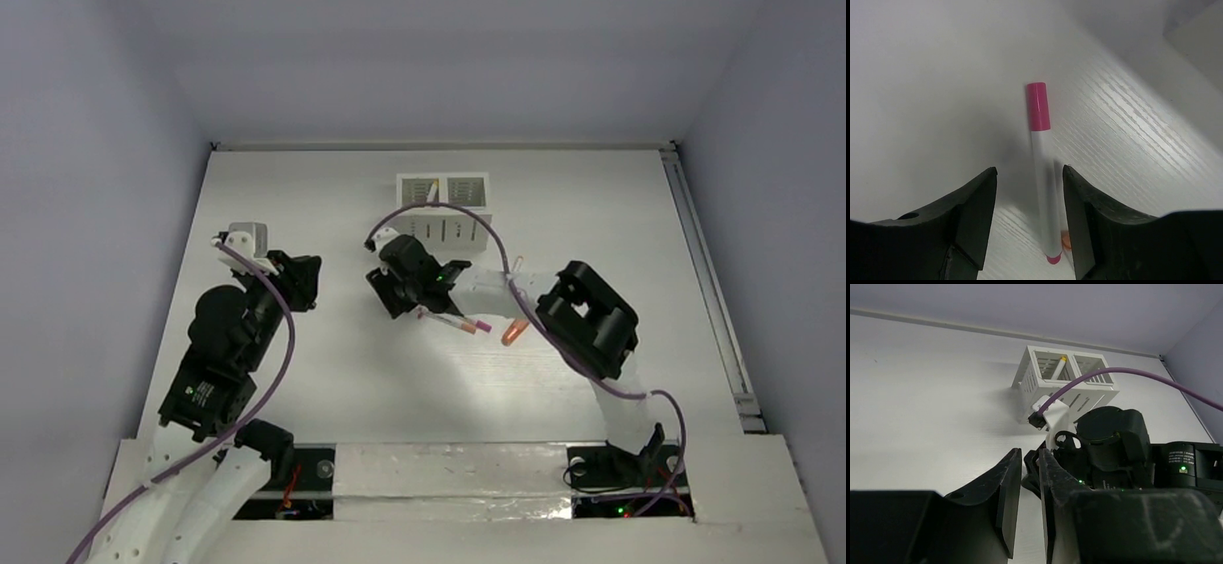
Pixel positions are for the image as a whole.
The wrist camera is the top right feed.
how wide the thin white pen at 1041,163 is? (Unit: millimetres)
13 mm
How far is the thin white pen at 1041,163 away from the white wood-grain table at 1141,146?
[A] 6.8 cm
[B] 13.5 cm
[A] 6.8 cm
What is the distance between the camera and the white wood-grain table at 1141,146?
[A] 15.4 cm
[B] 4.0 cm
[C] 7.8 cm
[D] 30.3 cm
[A] 15.4 cm
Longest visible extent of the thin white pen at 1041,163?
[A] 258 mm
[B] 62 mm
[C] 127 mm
[C] 127 mm
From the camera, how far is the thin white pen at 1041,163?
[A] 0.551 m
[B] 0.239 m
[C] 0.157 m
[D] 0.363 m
[C] 0.157 m
